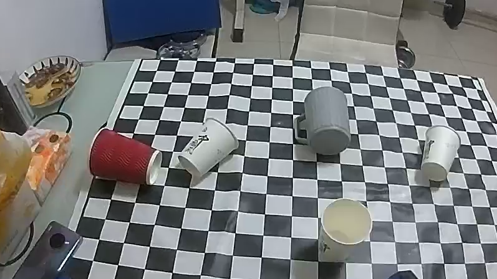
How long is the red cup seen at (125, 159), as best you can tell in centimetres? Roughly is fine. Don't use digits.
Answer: twelve centimetres
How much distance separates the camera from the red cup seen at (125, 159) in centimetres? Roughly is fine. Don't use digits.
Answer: sixty-two centimetres
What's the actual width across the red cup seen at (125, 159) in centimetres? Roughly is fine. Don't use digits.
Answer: eight centimetres
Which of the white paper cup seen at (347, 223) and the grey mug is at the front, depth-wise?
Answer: the white paper cup
